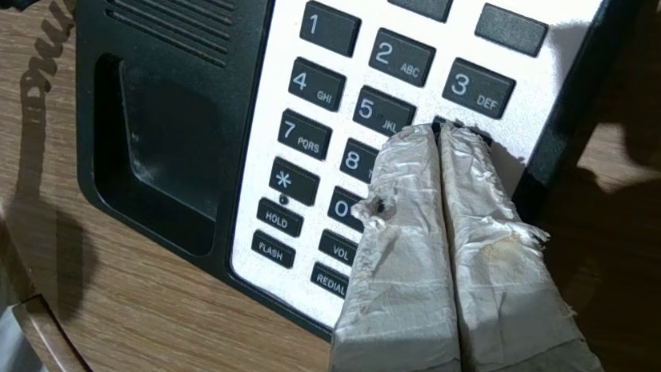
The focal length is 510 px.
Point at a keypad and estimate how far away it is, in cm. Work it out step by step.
Position in the image: (401, 56)
Opposite edges: (373, 46), (428, 68)
Apparent size = √((428 - 373)² + (68 - 46)²) = 59 px
Physical size ≈ 1.5 cm
Depth = focal length × physical size / apparent size = 510 × 1.5 / 59 = 13.0 cm
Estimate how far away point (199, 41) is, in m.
0.143
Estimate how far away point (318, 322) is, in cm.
16.1
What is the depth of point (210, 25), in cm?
14.0
